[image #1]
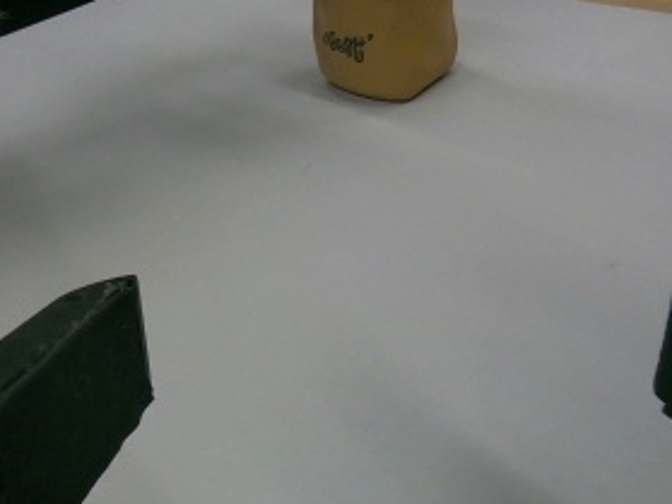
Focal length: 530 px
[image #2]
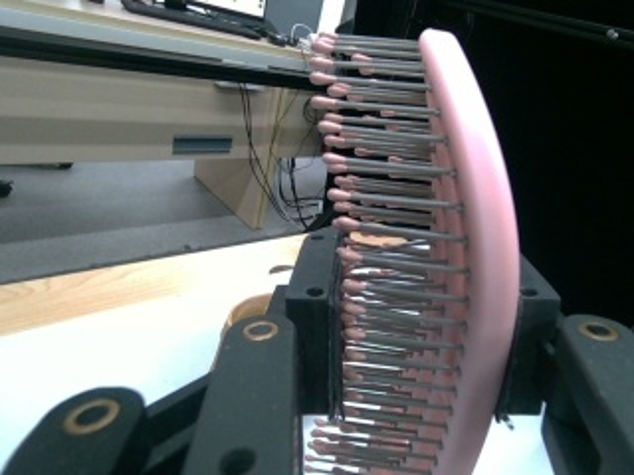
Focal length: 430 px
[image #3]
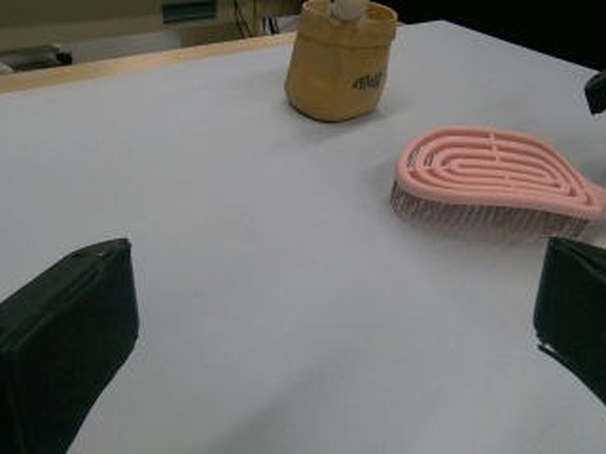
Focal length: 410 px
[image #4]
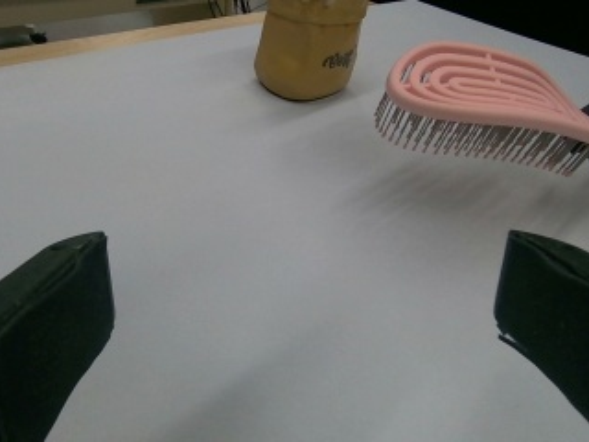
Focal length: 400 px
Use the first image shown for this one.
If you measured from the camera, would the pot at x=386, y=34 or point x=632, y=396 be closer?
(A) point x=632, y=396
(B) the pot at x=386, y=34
A
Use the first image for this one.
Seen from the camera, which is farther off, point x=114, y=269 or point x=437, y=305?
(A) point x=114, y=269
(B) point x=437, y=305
A
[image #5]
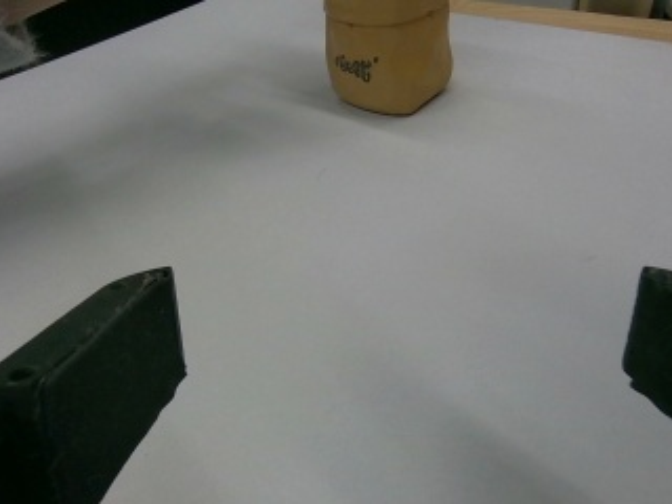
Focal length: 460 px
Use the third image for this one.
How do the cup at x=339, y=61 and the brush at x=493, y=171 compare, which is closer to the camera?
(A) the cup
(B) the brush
B
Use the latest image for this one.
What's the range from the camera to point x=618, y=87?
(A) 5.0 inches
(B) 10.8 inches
B
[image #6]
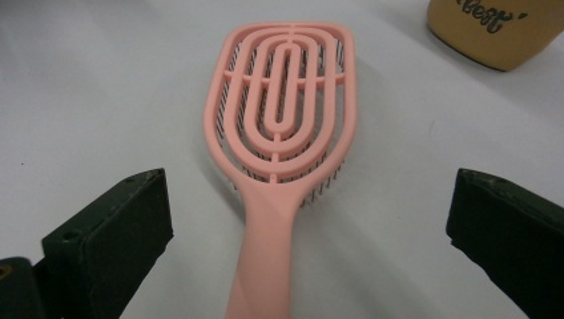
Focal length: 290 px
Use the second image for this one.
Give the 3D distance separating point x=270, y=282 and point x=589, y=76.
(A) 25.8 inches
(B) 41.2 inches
B
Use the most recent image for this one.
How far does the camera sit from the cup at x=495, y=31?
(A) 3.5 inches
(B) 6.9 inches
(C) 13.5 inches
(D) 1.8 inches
B
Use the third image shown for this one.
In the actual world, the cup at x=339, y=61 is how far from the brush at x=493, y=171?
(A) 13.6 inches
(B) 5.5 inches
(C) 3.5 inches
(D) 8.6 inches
B
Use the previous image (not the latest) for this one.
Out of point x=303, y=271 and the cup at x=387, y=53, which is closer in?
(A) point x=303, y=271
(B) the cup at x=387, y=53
A
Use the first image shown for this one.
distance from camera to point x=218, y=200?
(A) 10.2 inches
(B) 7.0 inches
A
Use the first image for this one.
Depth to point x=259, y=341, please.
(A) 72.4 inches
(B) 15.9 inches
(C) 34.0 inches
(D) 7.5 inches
D
